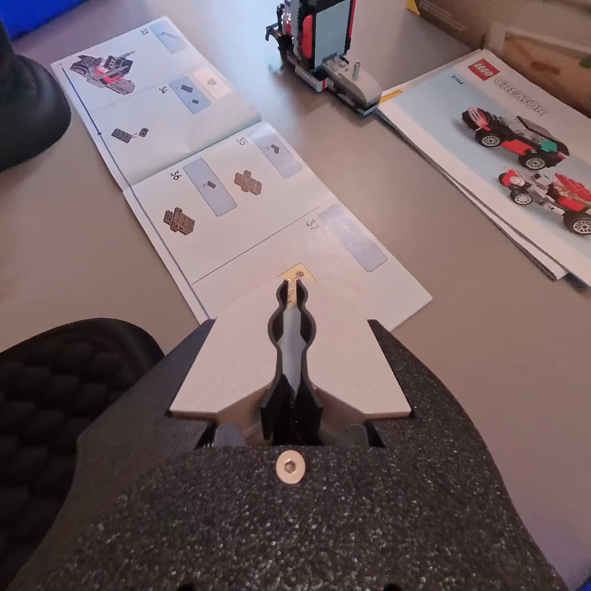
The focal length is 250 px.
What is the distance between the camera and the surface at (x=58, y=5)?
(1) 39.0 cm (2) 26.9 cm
2

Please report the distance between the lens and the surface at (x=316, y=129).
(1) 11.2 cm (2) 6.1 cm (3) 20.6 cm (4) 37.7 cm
3

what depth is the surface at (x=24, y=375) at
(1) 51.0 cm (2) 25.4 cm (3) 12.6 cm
3

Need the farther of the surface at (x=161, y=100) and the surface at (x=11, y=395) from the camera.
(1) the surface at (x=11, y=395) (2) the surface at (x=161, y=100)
2

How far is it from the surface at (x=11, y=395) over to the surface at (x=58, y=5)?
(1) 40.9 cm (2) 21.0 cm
1

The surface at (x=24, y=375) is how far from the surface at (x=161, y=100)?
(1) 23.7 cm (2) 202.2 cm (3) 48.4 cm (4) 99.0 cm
1

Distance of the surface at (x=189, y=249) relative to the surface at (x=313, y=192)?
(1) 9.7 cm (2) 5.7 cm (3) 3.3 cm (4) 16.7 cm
1

